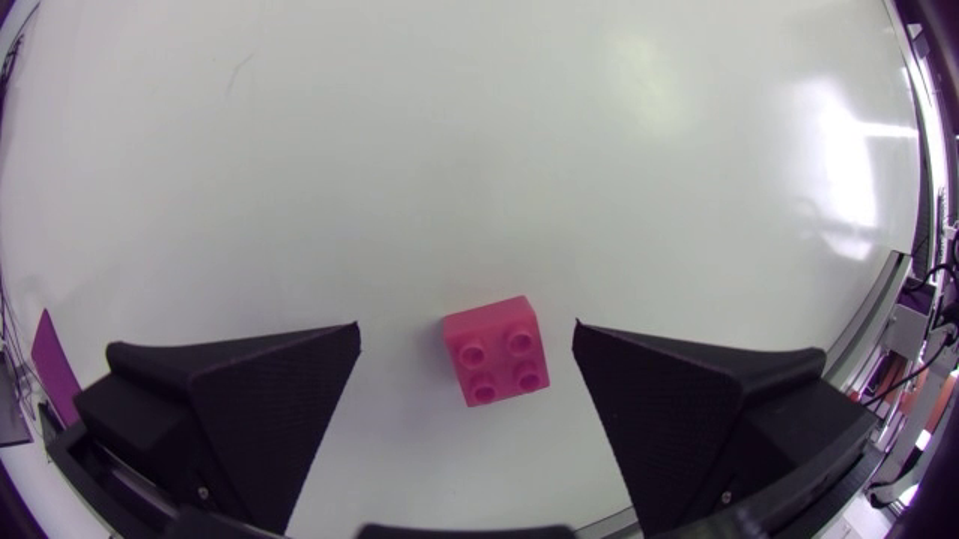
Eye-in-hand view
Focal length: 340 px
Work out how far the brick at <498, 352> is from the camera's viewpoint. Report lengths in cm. Close to 11.0 centimeters.
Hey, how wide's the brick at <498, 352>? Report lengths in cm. Best guess: 3.1 centimeters.
